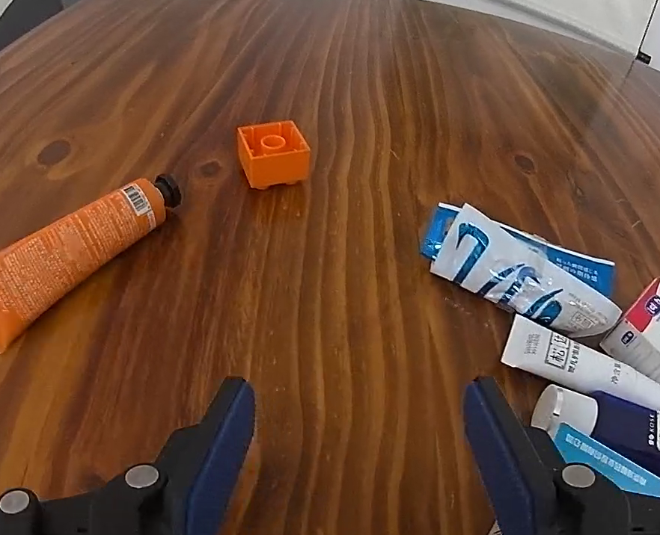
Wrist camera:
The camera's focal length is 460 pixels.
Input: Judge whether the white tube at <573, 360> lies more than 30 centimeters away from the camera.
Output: No.
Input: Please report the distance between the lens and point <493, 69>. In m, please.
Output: Point <493, 69> appears at a camera distance of 0.42 meters.
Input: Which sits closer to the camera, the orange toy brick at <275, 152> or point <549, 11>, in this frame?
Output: For the orange toy brick at <275, 152> versus point <549, 11>, closer to the camera is the orange toy brick at <275, 152>.
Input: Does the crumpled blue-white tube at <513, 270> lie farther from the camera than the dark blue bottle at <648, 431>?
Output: Yes.
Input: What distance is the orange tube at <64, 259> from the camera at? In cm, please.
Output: The orange tube at <64, 259> lies at roughly 17 centimeters from the camera.
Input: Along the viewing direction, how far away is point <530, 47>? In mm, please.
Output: The distance between the lens and point <530, 47> is 499 millimeters.
